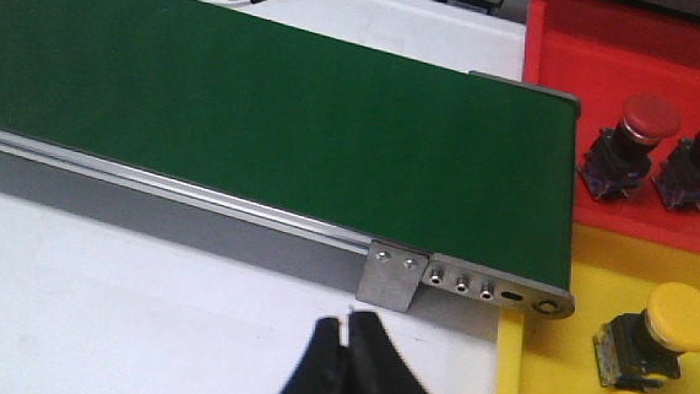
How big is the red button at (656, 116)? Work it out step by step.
Physical size ≈ 3.5 cm
Opposite edges: (624, 116), (679, 116)
Apparent size = 679 - 624 = 55 px
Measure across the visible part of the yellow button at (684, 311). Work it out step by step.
Physical size ≈ 3.6 cm
Opposite edges: (684, 284), (684, 351)
Apparent size = 351 - 284 = 67 px
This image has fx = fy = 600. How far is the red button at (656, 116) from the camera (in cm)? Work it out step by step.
Distance from the camera = focal length · physical size / apparent size = 600 · 3.5 / 55 = 38.2 cm
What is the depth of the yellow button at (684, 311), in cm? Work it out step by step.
Distance from the camera = focal length · physical size / apparent size = 600 · 3.6 / 67 = 32.2 cm
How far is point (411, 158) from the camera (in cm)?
36.4
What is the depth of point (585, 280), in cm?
40.6
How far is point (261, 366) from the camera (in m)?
0.35
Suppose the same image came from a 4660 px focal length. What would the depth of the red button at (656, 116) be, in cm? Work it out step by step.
Distance from the camera = focal length · physical size / apparent size = 4660 · 3.5 / 55 = 296.5 cm
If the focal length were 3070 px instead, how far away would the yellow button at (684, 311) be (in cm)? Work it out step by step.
Distance from the camera = focal length · physical size / apparent size = 3070 · 3.6 / 67 = 165.0 cm
